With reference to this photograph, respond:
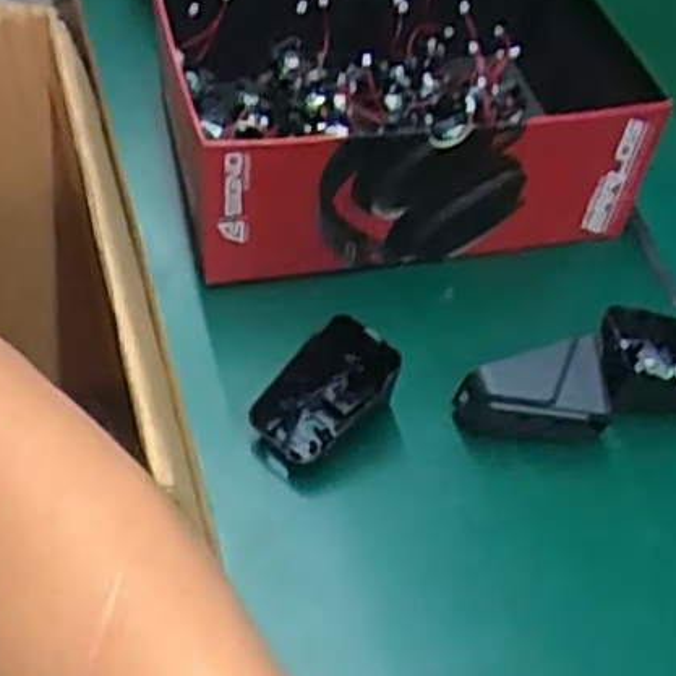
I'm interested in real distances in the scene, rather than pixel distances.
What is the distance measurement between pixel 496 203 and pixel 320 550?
20.7 centimetres

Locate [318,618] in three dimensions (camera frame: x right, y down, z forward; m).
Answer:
(-0.008, 0.119, 0.410)

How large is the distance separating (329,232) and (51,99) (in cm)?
20.9

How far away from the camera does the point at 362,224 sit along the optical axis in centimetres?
51.1

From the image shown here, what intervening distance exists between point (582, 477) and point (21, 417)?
262 mm

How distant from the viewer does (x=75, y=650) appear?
0.955ft

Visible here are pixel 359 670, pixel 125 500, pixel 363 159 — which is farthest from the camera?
pixel 363 159

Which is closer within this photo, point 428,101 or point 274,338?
point 274,338

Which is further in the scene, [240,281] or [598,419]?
[240,281]

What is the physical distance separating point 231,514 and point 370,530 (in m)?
0.065

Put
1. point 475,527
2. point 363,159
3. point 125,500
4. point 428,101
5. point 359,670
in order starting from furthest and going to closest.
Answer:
point 428,101 → point 363,159 → point 475,527 → point 359,670 → point 125,500

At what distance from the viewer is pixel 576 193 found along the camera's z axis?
52.9 centimetres

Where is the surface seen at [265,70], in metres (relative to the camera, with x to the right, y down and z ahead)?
(-0.044, -0.159, 0.599)

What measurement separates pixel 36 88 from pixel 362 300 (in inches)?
9.64

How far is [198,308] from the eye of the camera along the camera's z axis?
0.524 meters

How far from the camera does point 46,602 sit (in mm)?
290

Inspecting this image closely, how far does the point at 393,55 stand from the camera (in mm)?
596

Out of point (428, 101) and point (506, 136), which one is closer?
point (506, 136)

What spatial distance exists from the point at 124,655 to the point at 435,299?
286mm

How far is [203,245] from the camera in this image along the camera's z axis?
517 millimetres

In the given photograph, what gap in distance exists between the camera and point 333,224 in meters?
0.508

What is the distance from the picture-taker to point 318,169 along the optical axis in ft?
1.560

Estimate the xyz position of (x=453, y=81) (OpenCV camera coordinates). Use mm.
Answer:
(68, -152, 607)
